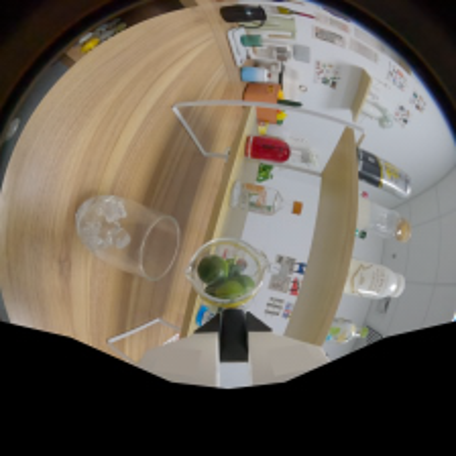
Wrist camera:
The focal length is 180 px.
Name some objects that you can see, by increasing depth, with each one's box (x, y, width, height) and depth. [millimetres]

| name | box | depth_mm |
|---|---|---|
| clear glass with ice | [75, 195, 104, 86] | 125 |
| ice cube | [114, 228, 16, 20] | 127 |
| ice cube | [102, 197, 24, 25] | 140 |
| clear glass bottle | [326, 318, 42, 26] | 175 |
| wooden shelf | [285, 128, 73, 218] | 222 |
| clear glass bottle | [230, 181, 73, 35] | 224 |
| red bottle | [244, 136, 47, 27] | 245 |
| wooden shelf | [181, 108, 78, 230] | 265 |

